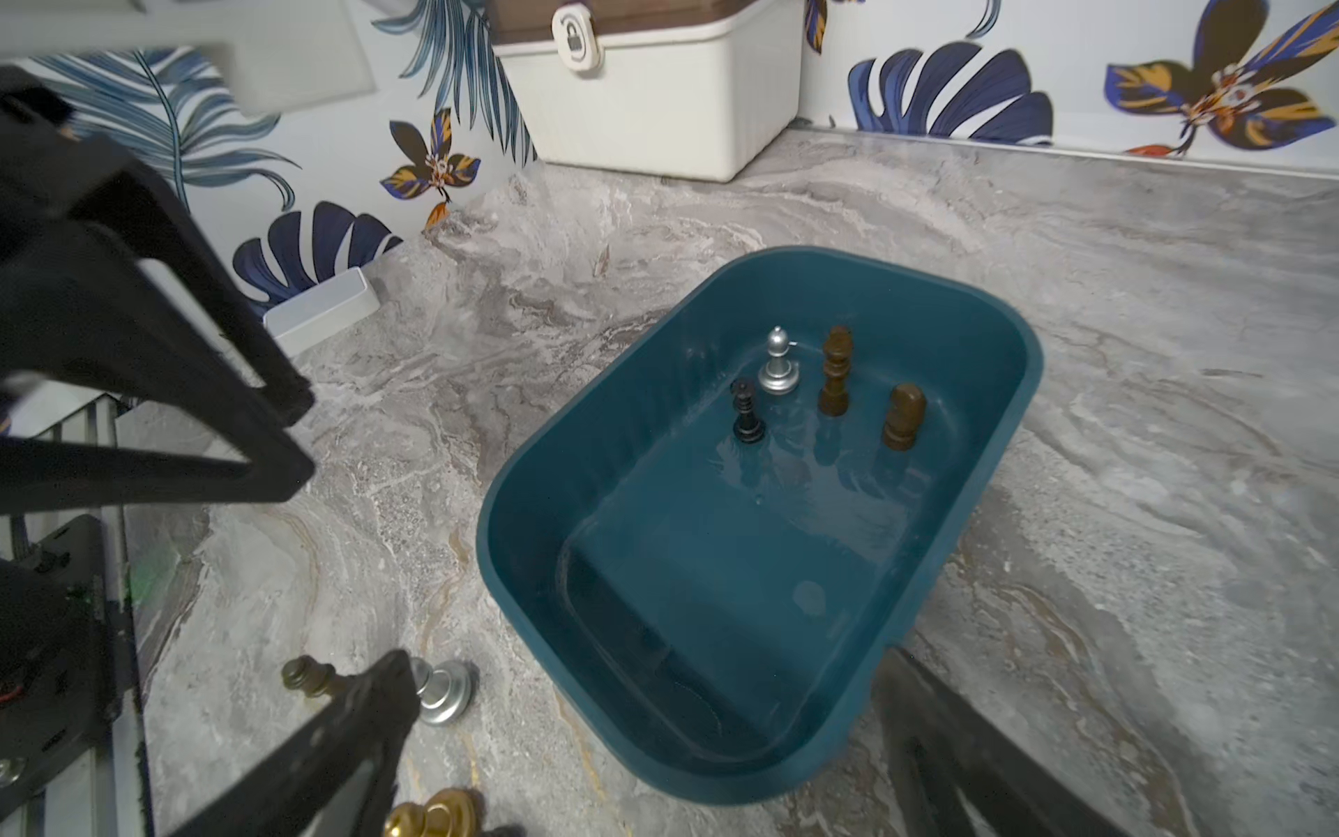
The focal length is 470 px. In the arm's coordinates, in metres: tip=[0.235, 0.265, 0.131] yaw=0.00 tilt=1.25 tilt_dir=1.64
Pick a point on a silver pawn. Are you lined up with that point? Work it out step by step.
Silver pawn: at (778, 376)
Spot straight below the gripper: (711, 785)
Gap right in the image ≈ 0.060 m
Gap up in the image ≈ 0.187 m
Image right, in the arm's axes = (cos(yaw), sin(yaw)) = (cos(0.00), sin(0.00)) = (1.000, 0.000)
Image up, in the arm's axes = (-sin(yaw), cos(yaw)) = (0.000, 1.000)
Move = gap right * image right + gap up * image up = 0.060 * (1.000, 0.000) + 0.187 * (0.000, 1.000) = (0.060, 0.187) m
Target = tip + move = (0.235, 0.265) + (0.060, 0.187) = (0.295, 0.452) m
Length of the move = sqrt(0.060^2 + 0.187^2) = 0.196 m
Lined up (within 0.02 m)? 0.196 >= 0.02, so no
